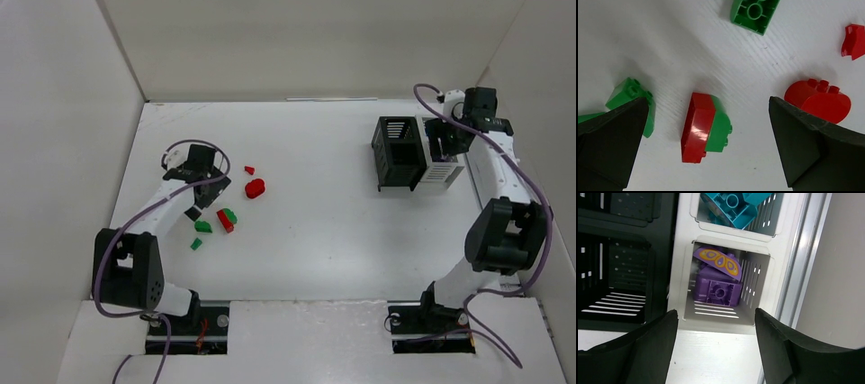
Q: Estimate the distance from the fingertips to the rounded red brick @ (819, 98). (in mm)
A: 124 millimetres.
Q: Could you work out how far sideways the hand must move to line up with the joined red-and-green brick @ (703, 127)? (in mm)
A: Left: 5 millimetres.
